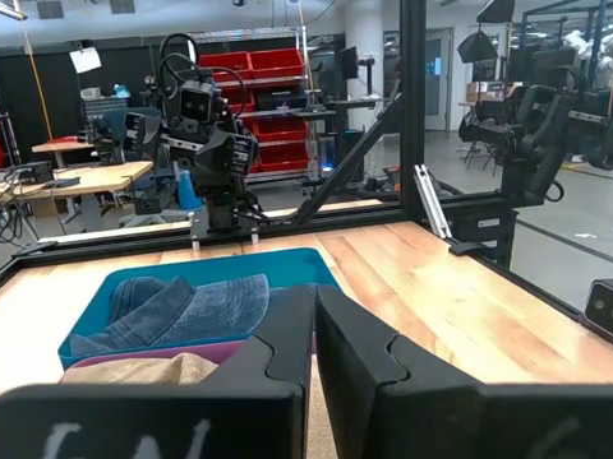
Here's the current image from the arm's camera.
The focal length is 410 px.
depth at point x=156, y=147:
54.8 cm
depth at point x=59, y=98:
317.9 cm
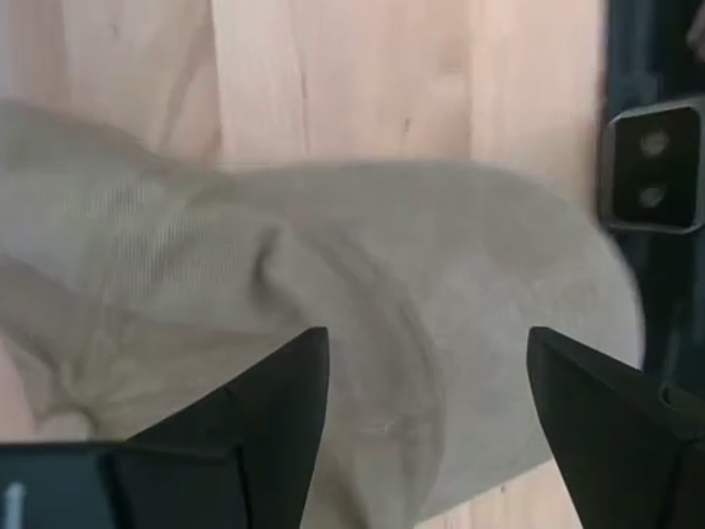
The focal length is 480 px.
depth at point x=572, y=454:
8.3 cm
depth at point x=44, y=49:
15.7 cm
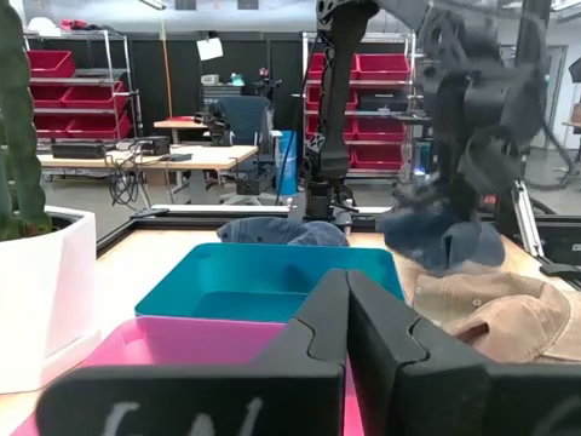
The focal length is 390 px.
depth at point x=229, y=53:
351.9 cm
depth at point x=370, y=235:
75.3 cm
